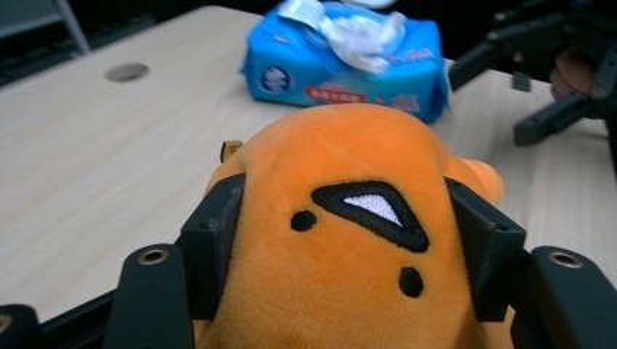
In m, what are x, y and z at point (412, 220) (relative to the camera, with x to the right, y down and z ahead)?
(0.025, 0.011, 0.076)

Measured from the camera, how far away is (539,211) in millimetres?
248

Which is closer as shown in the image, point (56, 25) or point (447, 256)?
point (447, 256)

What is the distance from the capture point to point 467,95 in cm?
36.7

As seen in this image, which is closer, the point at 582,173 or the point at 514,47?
the point at 514,47

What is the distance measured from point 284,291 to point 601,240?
0.274 meters

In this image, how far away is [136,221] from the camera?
23.3cm

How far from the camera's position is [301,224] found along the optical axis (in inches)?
2.99

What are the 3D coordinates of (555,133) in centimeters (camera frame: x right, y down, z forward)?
(15.6, -2.6, 19.7)

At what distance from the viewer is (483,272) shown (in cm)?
7.2

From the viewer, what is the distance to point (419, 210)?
0.078m

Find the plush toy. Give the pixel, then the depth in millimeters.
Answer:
(349, 240), 74 millimeters

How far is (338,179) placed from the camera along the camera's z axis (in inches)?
3.11

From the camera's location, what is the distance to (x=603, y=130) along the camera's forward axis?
1.062 feet

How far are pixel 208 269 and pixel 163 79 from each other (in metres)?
0.369

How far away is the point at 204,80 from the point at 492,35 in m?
0.301

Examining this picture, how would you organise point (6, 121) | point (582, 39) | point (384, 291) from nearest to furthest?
point (384, 291) → point (582, 39) → point (6, 121)

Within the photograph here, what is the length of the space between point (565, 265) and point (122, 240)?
0.243m

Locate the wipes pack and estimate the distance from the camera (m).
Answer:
(342, 60), 0.294 m
